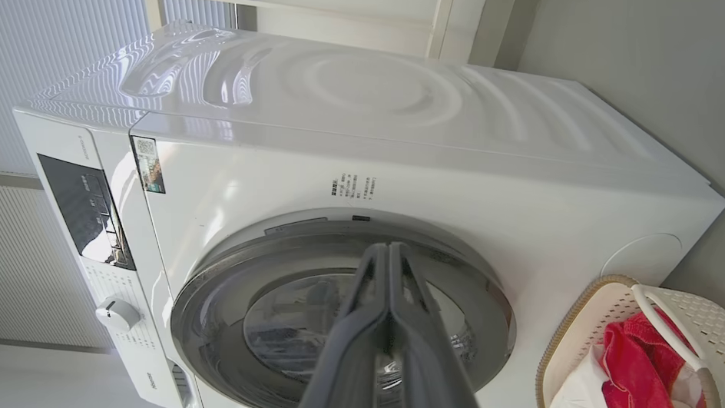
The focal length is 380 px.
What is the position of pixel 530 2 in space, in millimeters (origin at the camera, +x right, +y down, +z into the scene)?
(446, -536, 1008)

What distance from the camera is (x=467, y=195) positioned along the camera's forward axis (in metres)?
0.42

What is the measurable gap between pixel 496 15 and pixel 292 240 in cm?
97.8

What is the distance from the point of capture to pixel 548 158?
0.47 meters

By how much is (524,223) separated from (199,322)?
42.2 centimetres

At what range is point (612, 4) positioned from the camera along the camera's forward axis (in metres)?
0.70

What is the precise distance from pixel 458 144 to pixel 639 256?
28.4 cm

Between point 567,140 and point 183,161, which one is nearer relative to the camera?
point 183,161

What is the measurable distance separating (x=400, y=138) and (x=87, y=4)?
1.05m

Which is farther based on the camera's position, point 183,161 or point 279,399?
point 279,399

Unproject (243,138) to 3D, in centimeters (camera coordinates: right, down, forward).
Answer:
(-12.7, -6.9, 41.0)

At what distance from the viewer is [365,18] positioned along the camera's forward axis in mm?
1179

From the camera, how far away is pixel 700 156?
49.1 cm

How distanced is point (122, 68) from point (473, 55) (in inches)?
38.49

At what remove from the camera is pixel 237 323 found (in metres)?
0.51

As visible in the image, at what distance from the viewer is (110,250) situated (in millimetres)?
479

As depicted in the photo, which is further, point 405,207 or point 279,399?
point 279,399

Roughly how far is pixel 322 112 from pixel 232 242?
0.644 ft

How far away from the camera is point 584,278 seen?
49.2 cm

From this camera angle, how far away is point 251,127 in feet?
1.42

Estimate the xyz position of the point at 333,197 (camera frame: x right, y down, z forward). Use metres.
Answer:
(-0.033, -0.007, 0.416)
